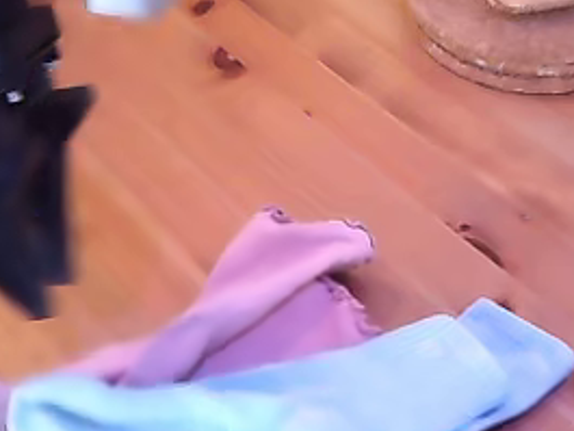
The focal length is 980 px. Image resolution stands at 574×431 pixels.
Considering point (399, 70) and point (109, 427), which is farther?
point (399, 70)

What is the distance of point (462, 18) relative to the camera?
2.339 feet

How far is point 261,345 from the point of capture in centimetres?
51.9

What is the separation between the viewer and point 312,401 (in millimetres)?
451

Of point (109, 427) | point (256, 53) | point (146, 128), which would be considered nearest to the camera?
point (109, 427)

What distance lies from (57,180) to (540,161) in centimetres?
34.2

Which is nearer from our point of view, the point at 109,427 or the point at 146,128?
the point at 109,427

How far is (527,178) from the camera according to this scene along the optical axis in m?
0.633

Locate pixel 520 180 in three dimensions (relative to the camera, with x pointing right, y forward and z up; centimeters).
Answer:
(15.2, 63.2, 2.3)

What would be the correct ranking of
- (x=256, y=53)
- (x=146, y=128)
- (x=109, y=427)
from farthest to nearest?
(x=256, y=53) → (x=146, y=128) → (x=109, y=427)

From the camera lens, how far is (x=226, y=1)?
78.3 centimetres

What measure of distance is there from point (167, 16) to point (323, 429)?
1.404 ft

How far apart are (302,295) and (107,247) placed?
13.5 cm

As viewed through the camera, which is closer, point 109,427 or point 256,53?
point 109,427

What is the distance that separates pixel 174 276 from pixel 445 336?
0.166 meters

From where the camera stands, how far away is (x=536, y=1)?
699 mm

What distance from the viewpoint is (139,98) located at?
695 mm

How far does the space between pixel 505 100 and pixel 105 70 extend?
0.282 metres

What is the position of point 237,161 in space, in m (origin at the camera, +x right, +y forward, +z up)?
(-0.032, 0.647, 0.034)

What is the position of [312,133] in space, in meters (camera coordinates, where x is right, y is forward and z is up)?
(0.018, 0.667, 0.055)

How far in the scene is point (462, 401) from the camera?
47.6 centimetres

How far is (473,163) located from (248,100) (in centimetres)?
16.2

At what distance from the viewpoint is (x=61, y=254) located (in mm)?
435
